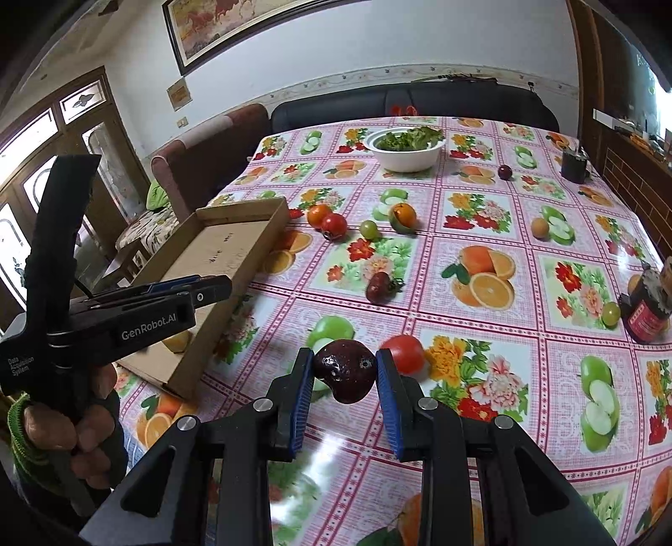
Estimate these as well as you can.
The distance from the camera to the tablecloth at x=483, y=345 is 0.185 m.
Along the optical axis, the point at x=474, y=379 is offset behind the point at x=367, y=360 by 0.054 m.
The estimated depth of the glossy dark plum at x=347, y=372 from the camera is 0.109 m.
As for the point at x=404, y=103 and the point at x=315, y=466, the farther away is the point at x=404, y=103.
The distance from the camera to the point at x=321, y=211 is 0.326 m.
